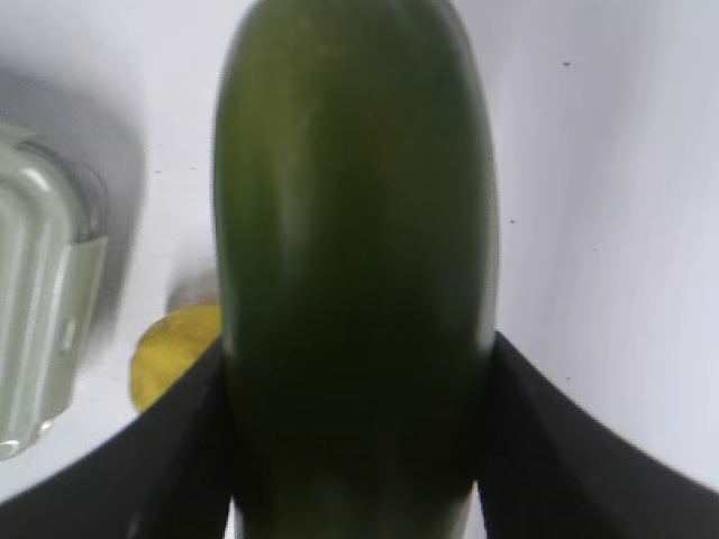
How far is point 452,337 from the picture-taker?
87mm

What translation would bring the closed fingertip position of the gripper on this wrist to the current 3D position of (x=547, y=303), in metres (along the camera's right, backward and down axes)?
(0.092, -0.150, 0.001)

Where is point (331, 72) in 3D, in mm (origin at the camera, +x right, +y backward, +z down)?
(-4, -75, -24)

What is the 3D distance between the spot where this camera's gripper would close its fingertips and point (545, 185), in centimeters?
17.1

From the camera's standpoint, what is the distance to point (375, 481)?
88 millimetres

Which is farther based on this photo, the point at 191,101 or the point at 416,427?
the point at 191,101

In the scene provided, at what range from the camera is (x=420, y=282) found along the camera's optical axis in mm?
81

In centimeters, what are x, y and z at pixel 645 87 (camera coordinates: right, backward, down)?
(12.4, -24.4, -7.1)

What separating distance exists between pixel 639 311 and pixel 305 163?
244mm

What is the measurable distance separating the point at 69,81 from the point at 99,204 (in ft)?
0.194

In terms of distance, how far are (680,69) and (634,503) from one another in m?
0.235

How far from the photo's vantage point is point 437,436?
0.090 meters

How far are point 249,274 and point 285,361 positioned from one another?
0.56 inches

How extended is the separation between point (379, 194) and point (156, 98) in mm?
218

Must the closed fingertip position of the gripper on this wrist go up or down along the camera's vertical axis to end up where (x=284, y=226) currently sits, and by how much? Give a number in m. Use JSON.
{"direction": "up", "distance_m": 0.029}

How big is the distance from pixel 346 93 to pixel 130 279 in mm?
242

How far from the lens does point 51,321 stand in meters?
0.231

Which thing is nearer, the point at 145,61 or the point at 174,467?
the point at 174,467

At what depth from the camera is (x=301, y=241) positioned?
7.8 cm

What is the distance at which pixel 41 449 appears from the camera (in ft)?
1.034

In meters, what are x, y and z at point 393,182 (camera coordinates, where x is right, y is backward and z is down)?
(0.004, -0.076, -0.009)

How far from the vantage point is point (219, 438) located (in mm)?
90

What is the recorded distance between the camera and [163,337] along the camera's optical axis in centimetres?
23.9

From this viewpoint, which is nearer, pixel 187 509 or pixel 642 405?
pixel 187 509

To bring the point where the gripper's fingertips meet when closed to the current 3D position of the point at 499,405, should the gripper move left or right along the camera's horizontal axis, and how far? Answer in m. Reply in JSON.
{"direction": "right", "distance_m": 0.024}
